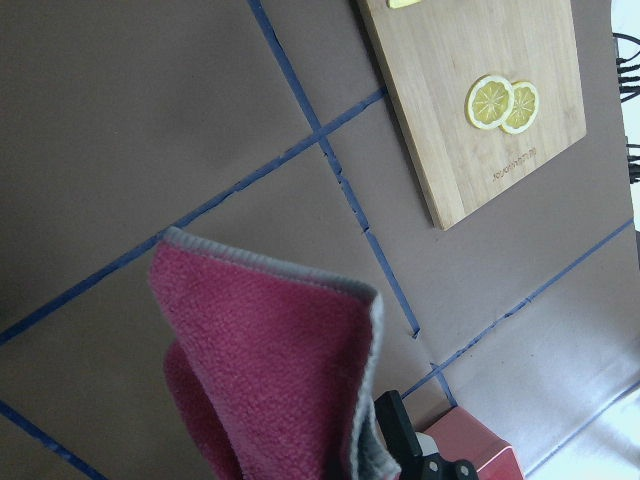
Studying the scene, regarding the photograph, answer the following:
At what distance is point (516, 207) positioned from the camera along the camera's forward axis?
615 millimetres

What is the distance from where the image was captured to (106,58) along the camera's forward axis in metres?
0.370

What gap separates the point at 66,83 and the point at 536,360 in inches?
29.38

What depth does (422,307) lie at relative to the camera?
61.0 centimetres

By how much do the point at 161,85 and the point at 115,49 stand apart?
0.140 feet

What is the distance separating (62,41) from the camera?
13.97 inches

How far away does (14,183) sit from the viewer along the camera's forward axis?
1.229 feet

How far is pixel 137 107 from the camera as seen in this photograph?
15.43 inches

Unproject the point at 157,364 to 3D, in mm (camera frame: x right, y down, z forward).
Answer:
(-169, 126, 482)

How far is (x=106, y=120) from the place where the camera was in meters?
0.386

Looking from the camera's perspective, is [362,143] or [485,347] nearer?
[362,143]

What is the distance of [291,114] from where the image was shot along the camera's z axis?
0.448 metres

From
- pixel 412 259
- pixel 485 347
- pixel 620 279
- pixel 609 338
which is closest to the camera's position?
pixel 412 259

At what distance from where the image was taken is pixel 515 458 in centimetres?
65.5

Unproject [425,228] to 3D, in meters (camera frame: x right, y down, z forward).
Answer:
(0.127, -0.017, 0.565)

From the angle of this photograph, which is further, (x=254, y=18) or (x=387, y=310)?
(x=387, y=310)

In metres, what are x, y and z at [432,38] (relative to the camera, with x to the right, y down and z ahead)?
(0.111, -0.203, 0.463)

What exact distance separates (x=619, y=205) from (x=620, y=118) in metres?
0.138

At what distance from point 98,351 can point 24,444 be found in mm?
120

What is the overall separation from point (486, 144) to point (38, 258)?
0.474 metres

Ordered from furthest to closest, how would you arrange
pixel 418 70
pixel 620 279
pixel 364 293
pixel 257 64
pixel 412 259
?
pixel 620 279, pixel 412 259, pixel 418 70, pixel 257 64, pixel 364 293

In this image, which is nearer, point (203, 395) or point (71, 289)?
point (203, 395)

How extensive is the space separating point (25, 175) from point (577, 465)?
1.086 meters
